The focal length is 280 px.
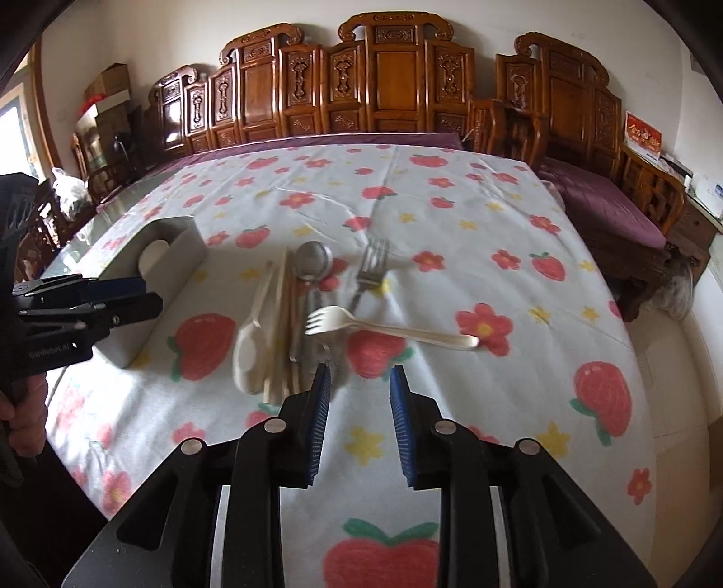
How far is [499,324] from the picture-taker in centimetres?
22.9

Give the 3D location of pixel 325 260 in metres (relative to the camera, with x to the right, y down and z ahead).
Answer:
(-0.037, -0.047, 0.289)

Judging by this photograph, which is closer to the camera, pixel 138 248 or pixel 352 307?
pixel 352 307

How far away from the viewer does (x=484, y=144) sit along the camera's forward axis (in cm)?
69.6

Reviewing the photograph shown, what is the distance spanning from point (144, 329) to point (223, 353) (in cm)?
11.3

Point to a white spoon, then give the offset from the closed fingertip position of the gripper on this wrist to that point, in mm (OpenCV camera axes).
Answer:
(249, 348), offset (-92, -1, 85)

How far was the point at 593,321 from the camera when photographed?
0.219 meters

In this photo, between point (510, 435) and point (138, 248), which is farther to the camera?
point (138, 248)

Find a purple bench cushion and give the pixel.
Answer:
(601, 204)

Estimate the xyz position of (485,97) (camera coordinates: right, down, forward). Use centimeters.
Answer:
(55.8, -92.6, 88.9)

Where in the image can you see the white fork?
(344, 319)

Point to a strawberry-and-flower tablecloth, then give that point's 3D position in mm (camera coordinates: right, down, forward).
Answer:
(452, 217), at (125, -118, 350)

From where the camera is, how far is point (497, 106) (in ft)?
1.714

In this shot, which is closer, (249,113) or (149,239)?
(149,239)

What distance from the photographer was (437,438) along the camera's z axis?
0.071 metres

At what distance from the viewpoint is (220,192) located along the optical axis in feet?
1.579

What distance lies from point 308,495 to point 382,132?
1319mm

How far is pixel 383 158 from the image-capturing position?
1.710 feet

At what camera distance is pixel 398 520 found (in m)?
0.135

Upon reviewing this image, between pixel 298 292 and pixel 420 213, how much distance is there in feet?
0.661

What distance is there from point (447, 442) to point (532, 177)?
604 millimetres
